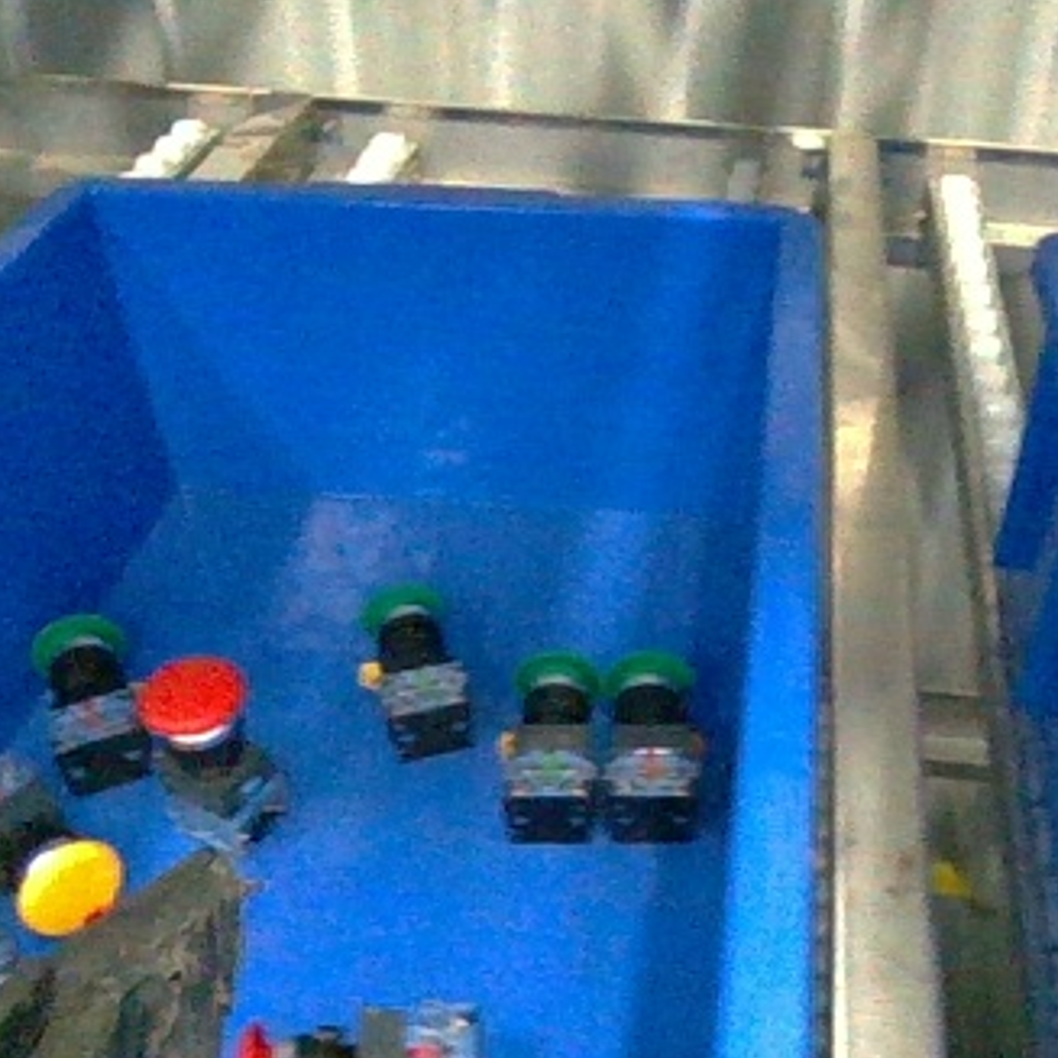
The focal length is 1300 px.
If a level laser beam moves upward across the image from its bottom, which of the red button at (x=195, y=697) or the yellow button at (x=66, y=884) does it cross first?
the yellow button
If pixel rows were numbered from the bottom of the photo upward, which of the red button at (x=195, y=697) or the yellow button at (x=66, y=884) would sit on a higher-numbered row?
the red button
